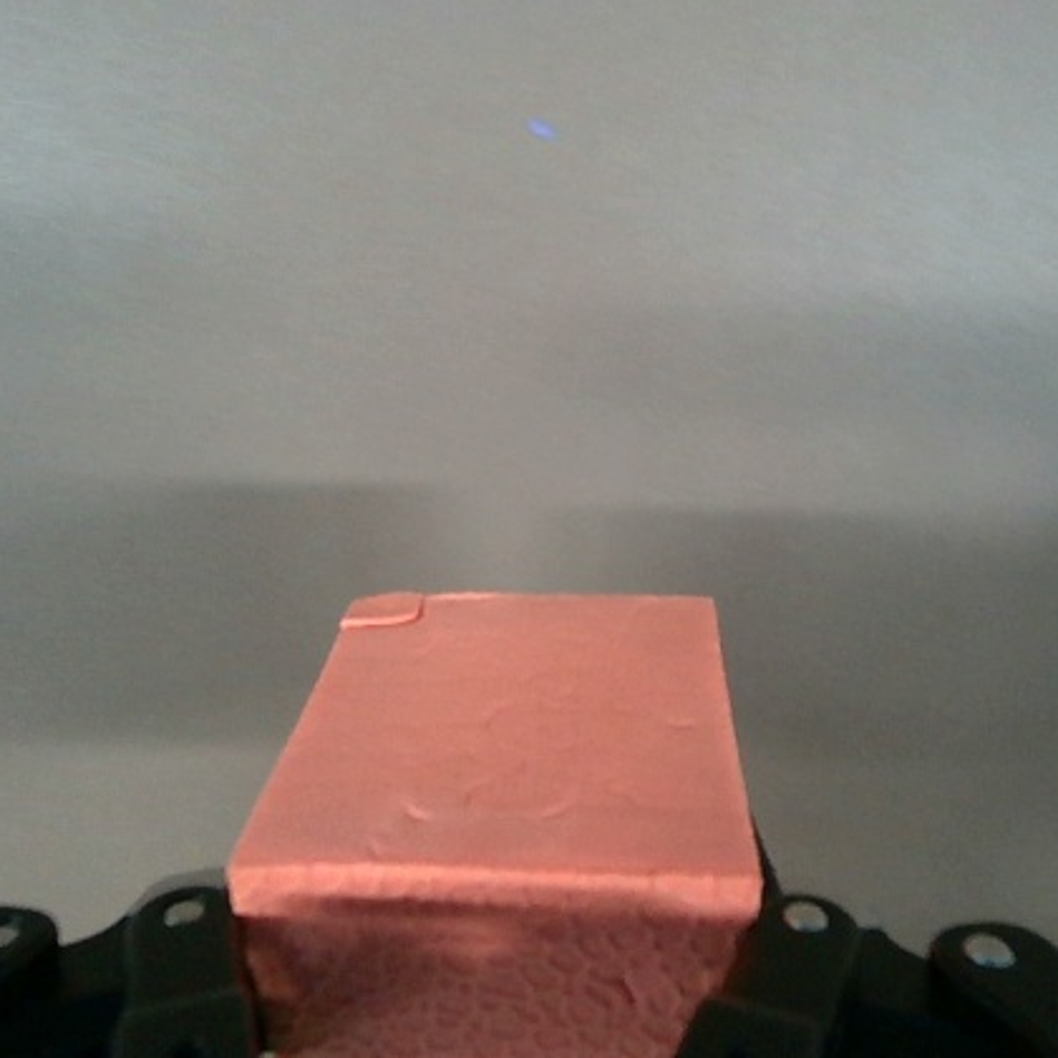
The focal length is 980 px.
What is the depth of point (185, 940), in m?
0.11
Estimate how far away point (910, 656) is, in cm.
29.8
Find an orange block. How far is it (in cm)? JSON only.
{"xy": [494, 870], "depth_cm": 10.8}
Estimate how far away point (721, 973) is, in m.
0.11
